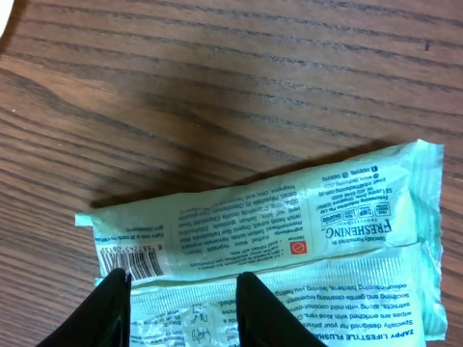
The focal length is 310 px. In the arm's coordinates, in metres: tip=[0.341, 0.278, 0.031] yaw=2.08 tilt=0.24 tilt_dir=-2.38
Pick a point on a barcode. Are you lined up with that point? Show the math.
Barcode: at (140, 264)
Where the gripper would land: (195, 256)
Offset right in the picture ≈ -0.021 m
Offset up in the picture ≈ -0.004 m
Picture right, in the arm's axes = (cos(yaw), sin(yaw)) = (cos(2.08), sin(2.08)) = (-0.487, 0.873)
Picture up, in the arm's axes = (-sin(yaw), cos(yaw)) = (-0.873, -0.487)
Move = offset right × picture right + offset up × picture up = -0.021 × (-0.487, 0.873) + (-0.004) × (-0.873, -0.487) = (0.014, -0.016) m
Goal = tip + move = (0.341, 0.278) + (0.014, -0.016) = (0.355, 0.262) m
Length of the move = √(0.014² + (-0.016)²) = 0.021 m
Lined up (within 0.02 m)? 0.021 ≥ 0.02, so no
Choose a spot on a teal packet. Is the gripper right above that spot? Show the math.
Teal packet: at (347, 207)
Where the gripper would land: (195, 256)
Offset right in the picture ≈ 0.052 m
Offset up in the picture ≈ 0.020 m
Picture right, in the arm's axes = (cos(yaw), sin(yaw)) = (cos(2.08), sin(2.08)) = (-0.487, 0.873)
Picture up, in the arm's axes = (-sin(yaw), cos(yaw)) = (-0.873, -0.487)
Move = offset right × picture right + offset up × picture up = 0.052 × (-0.487, 0.873) + 0.020 × (-0.873, -0.487) = (-0.043, 0.036) m
Goal = tip + move = (0.341, 0.278) + (-0.043, 0.036) = (0.298, 0.314) m
Length of the move = √((-0.043)² + 0.036²) = 0.056 m
Lined up (within 0.02 m)? 0.056 ≥ 0.02, so no
